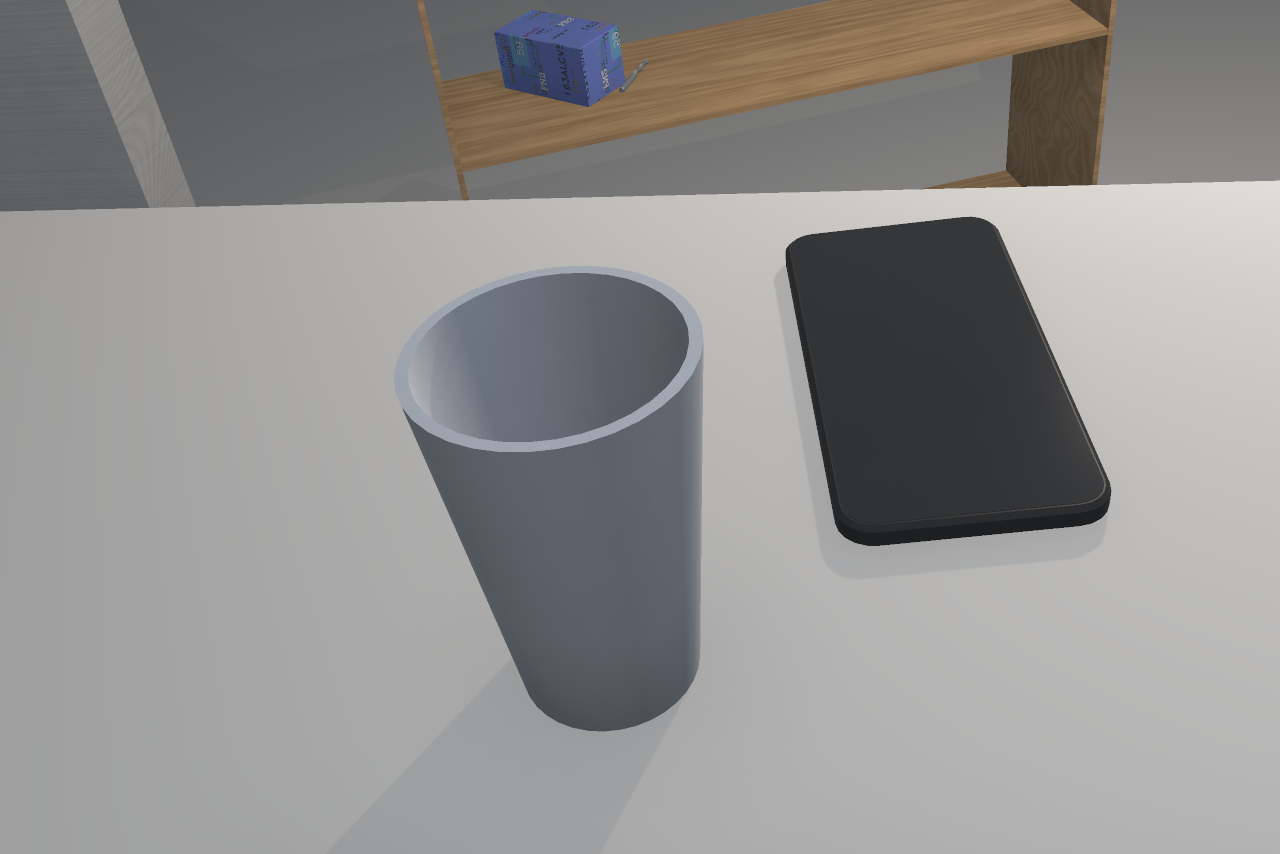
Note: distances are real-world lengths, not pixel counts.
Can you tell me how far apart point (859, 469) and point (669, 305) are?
108 mm

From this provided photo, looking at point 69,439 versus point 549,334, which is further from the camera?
point 69,439

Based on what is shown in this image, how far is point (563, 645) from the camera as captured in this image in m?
0.299

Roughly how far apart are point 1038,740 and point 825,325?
165 mm

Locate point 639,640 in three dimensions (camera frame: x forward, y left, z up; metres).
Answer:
(0.302, 0.000, -0.049)

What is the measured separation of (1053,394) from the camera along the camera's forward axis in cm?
38.9

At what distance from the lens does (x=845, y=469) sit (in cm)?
37.4

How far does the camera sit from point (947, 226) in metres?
0.467

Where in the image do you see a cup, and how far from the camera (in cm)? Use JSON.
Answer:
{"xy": [580, 504], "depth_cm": 26.6}

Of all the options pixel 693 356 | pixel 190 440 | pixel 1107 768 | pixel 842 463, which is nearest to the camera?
pixel 693 356

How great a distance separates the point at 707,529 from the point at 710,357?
3.23 inches

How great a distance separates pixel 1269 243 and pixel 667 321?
26.3cm

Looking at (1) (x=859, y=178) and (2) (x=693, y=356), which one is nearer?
(2) (x=693, y=356)

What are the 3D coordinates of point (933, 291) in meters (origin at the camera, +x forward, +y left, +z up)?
(0.437, -0.097, 0.045)

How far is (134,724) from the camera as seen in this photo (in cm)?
34.4

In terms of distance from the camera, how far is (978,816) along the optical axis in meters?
0.293

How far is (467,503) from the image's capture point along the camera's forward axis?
27.4 centimetres

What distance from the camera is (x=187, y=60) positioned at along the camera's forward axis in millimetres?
2395
